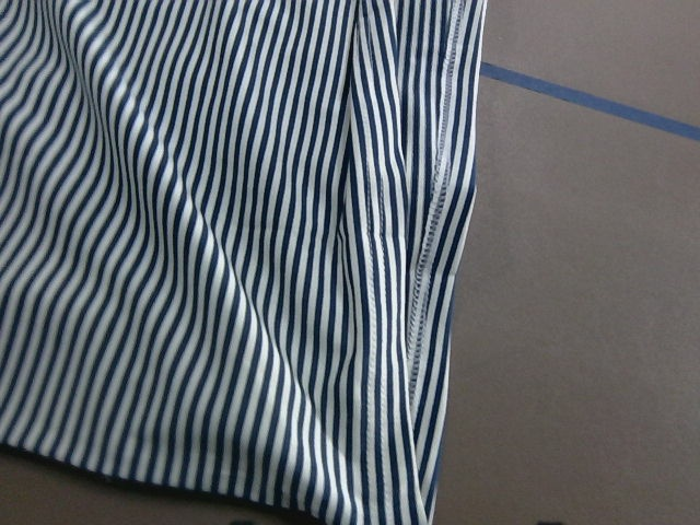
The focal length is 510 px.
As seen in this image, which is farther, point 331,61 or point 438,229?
point 331,61

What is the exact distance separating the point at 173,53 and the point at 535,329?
0.23 meters

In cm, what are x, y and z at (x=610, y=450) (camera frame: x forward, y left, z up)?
(23.0, -11.8, -8.6)

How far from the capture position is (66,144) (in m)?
0.24

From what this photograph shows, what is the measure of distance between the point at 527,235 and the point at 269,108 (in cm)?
14.9

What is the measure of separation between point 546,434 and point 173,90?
24.4 cm

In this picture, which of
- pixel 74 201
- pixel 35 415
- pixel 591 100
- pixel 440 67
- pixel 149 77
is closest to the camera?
pixel 35 415

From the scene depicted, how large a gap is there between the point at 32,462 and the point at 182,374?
6.5cm

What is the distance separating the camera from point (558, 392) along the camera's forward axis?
0.24 m

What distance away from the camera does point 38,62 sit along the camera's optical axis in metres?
0.25

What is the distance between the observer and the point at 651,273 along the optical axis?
26.7 cm

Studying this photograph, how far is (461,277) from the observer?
250mm

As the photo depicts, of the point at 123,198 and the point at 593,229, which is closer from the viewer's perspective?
the point at 123,198

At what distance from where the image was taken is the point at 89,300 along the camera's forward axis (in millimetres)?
215

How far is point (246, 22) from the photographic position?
0.902 feet

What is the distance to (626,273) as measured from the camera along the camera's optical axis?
26.5cm

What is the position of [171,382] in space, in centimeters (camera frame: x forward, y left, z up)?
(20.6, 7.3, -4.9)

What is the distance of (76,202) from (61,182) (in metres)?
0.01

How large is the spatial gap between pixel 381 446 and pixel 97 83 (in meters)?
0.21

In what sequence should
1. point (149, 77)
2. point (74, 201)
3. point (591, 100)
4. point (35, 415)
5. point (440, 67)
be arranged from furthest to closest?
point (591, 100) → point (440, 67) → point (149, 77) → point (74, 201) → point (35, 415)

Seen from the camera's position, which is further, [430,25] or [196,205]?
[430,25]

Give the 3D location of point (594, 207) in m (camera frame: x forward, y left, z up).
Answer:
(0.276, -0.133, 0.029)

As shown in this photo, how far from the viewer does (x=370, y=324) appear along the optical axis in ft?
0.72
